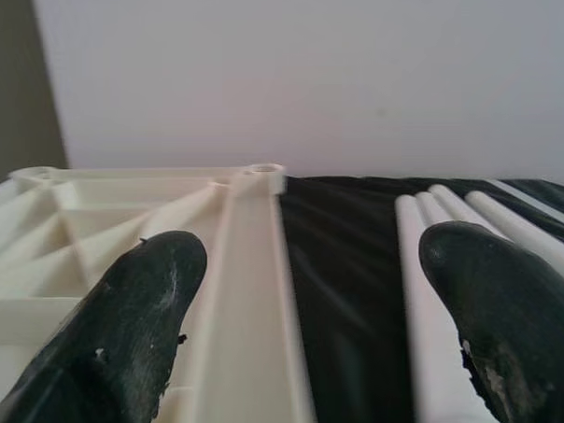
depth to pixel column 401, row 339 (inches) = 9.4
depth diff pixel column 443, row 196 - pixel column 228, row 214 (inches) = 3.1
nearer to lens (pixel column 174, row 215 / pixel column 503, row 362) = pixel column 503, row 362
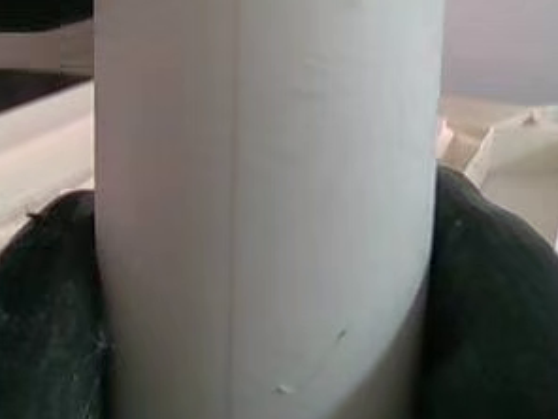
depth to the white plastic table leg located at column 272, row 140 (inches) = 2.5
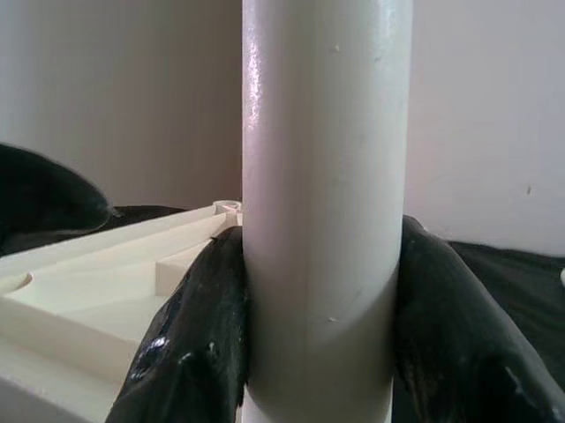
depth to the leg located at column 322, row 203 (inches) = 2.4
